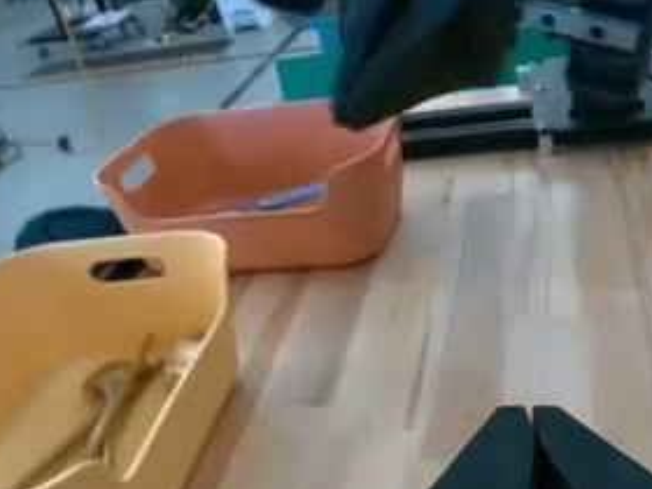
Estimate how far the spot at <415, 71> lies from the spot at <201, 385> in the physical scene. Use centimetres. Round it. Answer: That's roughly 20 centimetres.
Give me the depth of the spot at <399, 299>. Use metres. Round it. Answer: Its depth is about 0.48 metres.
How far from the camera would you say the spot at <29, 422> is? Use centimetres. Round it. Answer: About 44 centimetres from the camera.
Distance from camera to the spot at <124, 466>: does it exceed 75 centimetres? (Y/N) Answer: N
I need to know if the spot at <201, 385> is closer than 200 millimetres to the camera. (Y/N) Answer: N
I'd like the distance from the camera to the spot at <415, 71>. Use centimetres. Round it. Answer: Looks like 28 centimetres.
